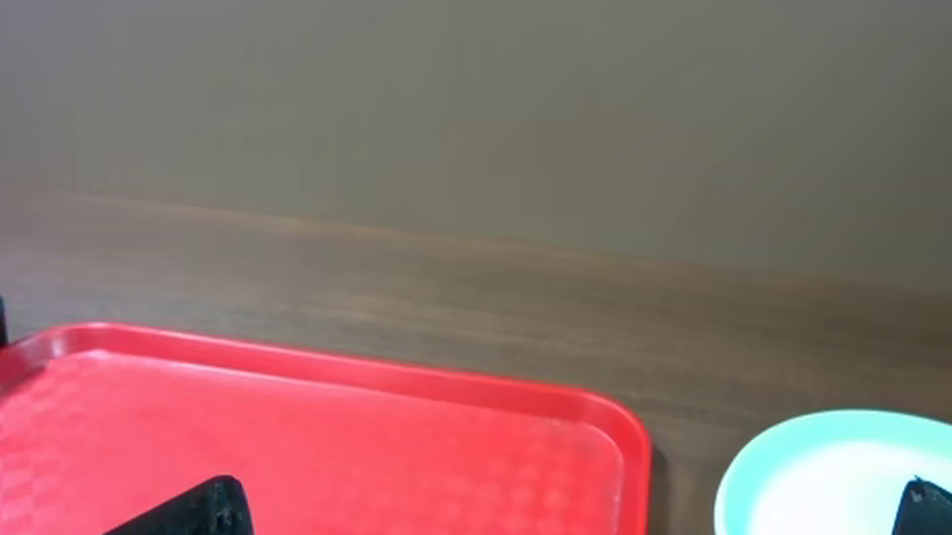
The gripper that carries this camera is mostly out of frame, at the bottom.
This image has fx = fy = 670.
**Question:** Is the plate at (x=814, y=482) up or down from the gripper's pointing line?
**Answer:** Down

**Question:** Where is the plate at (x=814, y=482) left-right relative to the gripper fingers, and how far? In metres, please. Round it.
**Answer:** 0.13 m to the right

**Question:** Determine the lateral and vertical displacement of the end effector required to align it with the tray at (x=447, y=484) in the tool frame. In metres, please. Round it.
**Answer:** 0.07 m to the left, 0.18 m down

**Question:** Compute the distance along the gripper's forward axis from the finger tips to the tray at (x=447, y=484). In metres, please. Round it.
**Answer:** 0.20 m

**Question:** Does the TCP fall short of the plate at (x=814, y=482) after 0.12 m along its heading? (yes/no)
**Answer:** Yes

